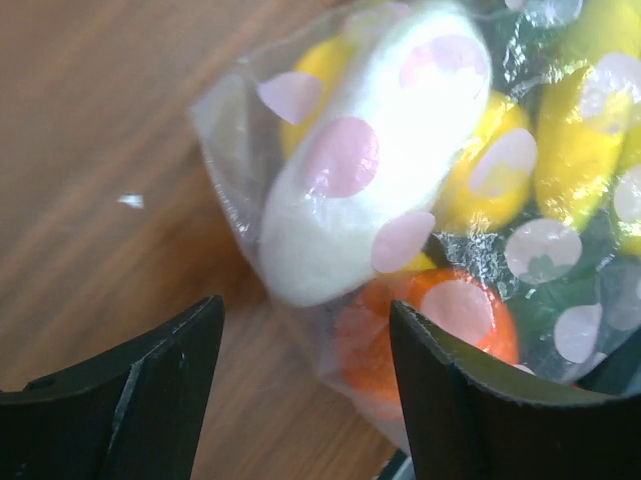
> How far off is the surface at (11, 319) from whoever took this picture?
168 mm
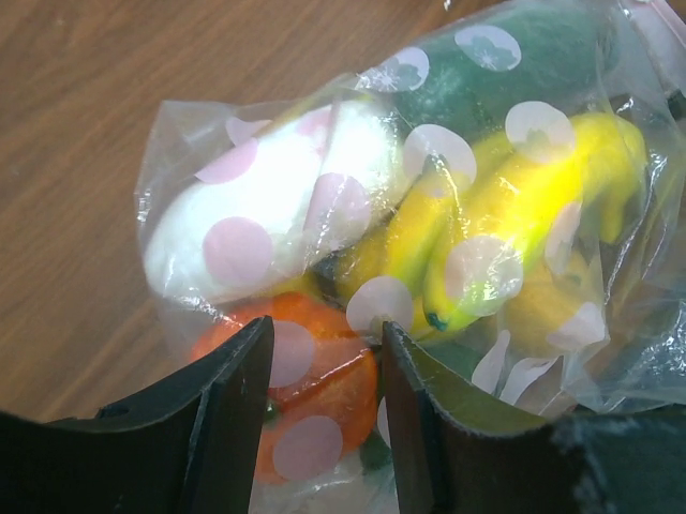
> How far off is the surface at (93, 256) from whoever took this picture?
229 mm
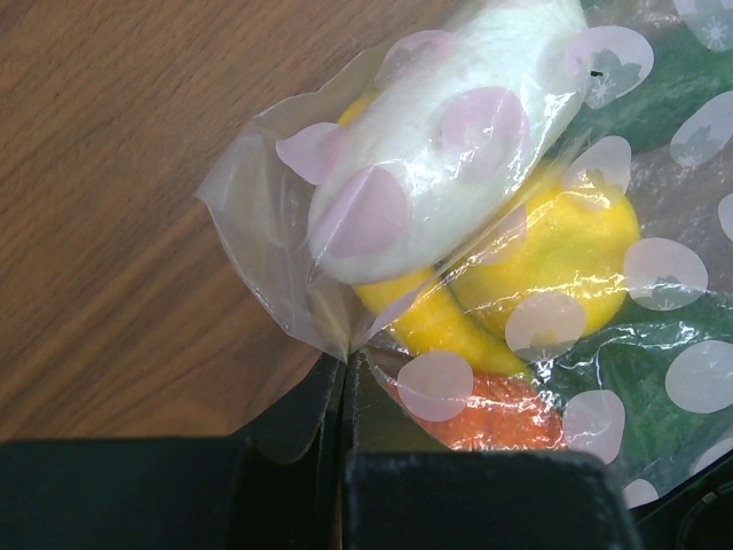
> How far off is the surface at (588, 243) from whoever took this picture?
165 mm
